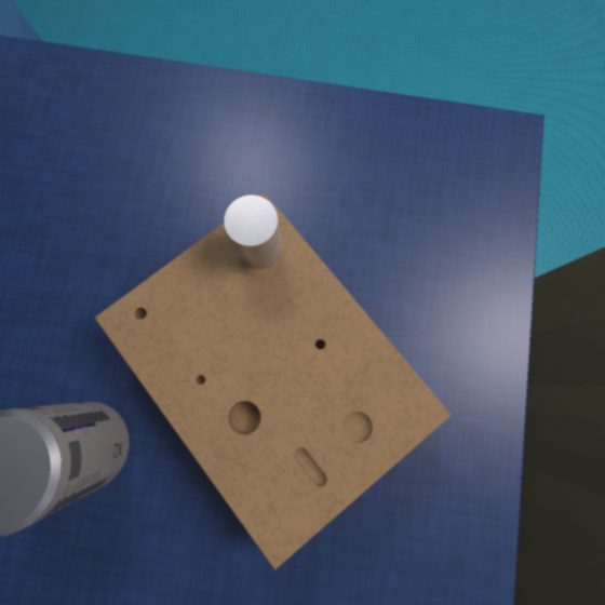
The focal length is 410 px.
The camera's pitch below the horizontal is 79 deg.
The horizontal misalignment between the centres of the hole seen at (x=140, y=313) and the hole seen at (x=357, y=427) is 0.178 m.
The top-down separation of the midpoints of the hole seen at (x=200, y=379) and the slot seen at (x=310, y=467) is 0.099 m.
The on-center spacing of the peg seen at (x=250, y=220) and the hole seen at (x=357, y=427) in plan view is 0.150 m.
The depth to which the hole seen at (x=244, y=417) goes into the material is 0.016 m.
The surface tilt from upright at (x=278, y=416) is 90 deg.
